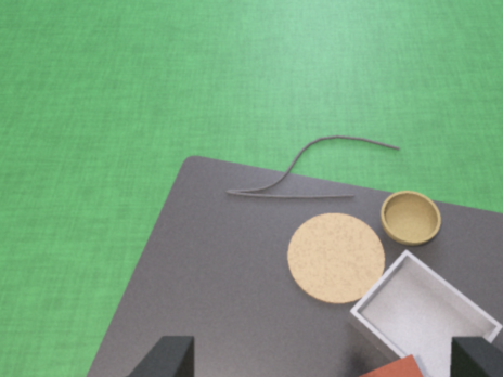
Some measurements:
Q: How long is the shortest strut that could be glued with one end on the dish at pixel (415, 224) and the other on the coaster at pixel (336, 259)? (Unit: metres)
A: 0.01 m
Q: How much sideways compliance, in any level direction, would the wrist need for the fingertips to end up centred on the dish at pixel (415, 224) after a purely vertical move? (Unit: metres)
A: 0.22 m
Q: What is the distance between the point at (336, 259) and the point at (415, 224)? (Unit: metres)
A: 0.09 m
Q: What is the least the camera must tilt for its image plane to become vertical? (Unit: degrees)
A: 57 deg
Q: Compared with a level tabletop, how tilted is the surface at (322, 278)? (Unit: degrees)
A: 0 deg
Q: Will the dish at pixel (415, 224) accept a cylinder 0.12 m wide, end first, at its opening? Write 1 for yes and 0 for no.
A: 0
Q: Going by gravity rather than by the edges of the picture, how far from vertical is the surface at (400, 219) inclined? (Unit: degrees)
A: 90 deg
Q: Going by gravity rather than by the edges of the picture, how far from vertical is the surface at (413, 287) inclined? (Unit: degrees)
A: 90 deg
